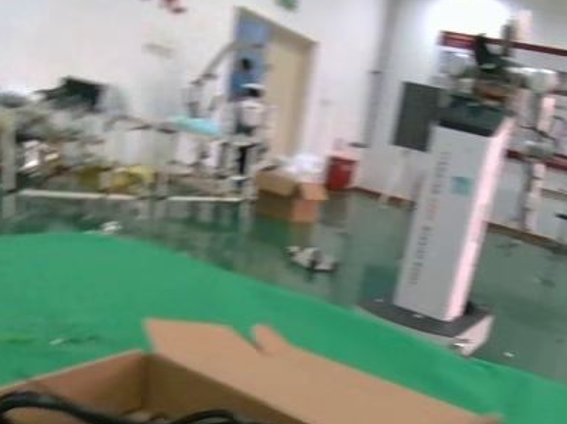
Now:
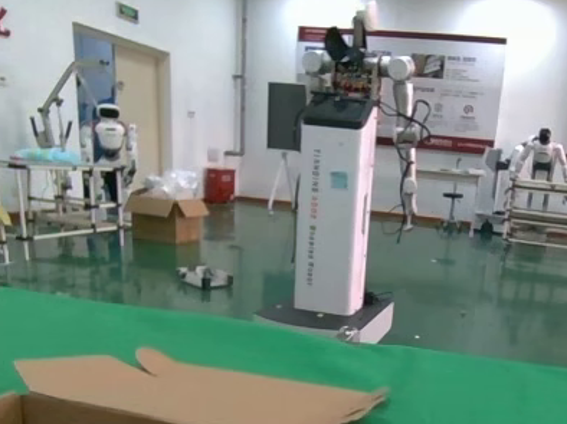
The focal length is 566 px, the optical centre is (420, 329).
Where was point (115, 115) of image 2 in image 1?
[259, 95]
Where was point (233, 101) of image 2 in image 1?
[367, 95]
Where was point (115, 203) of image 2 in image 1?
[243, 176]
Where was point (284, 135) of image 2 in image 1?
[409, 134]
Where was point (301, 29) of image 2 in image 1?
[444, 33]
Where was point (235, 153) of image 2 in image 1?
[360, 144]
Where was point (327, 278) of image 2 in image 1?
[430, 280]
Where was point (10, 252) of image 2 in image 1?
[147, 208]
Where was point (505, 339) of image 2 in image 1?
out of view
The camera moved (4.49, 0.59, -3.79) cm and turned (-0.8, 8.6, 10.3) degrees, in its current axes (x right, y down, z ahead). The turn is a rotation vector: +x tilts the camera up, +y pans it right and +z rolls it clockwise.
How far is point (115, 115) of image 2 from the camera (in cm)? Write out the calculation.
Match in image 1: (259, 95)
Lens distortion: small
With the camera's turn undone = (259, 95) rotated by (0.8, -8.6, -10.3) degrees = (118, 113)
Parallax in x = 118 - 115 = 3 px, too small to triangulate
Depth by eye ≈ 534.2 cm
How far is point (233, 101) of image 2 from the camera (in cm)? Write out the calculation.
Match in image 1: (367, 95)
Lens distortion: small
With the camera's turn undone = (367, 95) rotated by (0.8, -8.6, -10.3) degrees = (235, 100)
Parallax in x = 235 - 233 = 2 px, too small to triangulate
Depth by eye ≈ 695.1 cm
